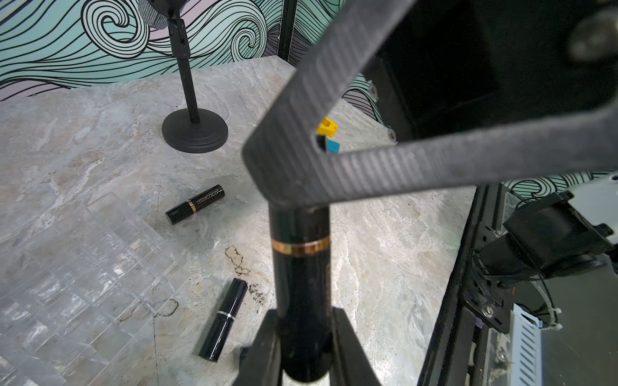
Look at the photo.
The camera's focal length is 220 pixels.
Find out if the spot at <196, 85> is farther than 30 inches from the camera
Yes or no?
No.
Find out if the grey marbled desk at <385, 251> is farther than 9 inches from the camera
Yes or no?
Yes.
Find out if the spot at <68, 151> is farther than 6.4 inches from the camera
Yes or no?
Yes.
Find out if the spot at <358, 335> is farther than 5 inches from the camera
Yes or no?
Yes.
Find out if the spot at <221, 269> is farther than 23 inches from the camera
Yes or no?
No.
